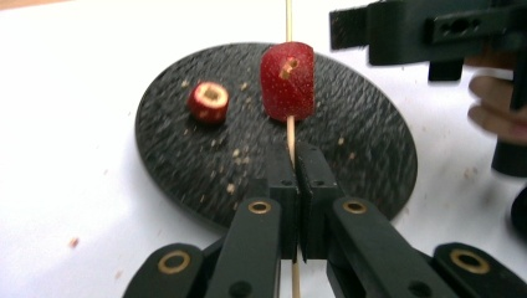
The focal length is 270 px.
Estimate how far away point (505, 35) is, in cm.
9.9
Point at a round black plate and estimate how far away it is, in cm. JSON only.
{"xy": [201, 159], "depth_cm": 18.0}
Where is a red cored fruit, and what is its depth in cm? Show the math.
Pixel: (208, 102)
Endpoints: (187, 103), (228, 103)
Size in the image = 228 − 187 = 41 px
Actual size ≈ 2.9 cm
Depth = focal length × actual size / size in the image = 270 × 2.9 / 41 = 19.1 cm
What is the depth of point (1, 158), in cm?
17.4
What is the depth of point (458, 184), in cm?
21.7
